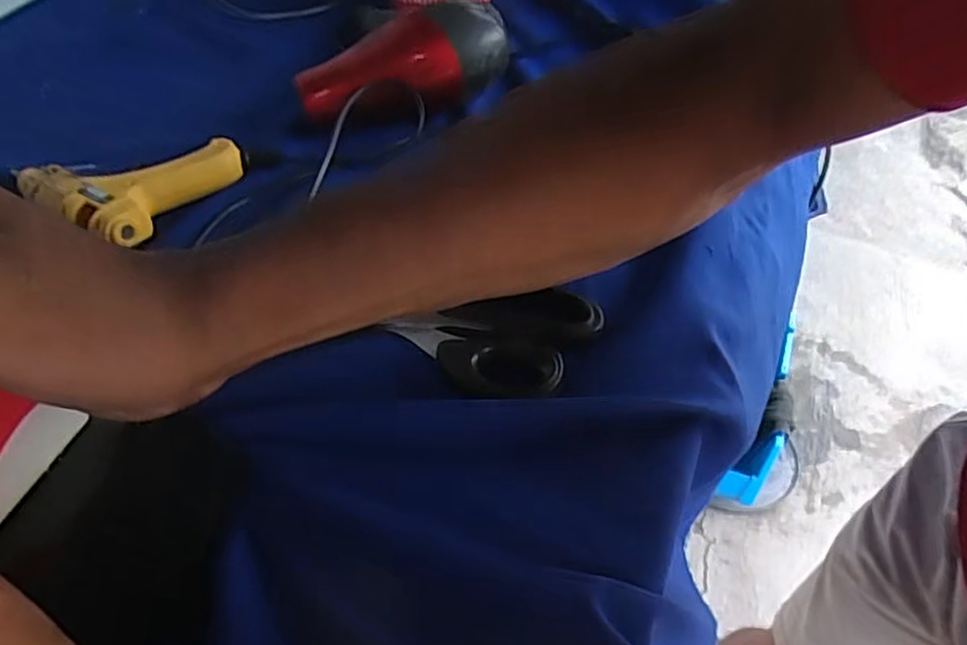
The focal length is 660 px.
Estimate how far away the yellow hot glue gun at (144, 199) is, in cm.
42.3
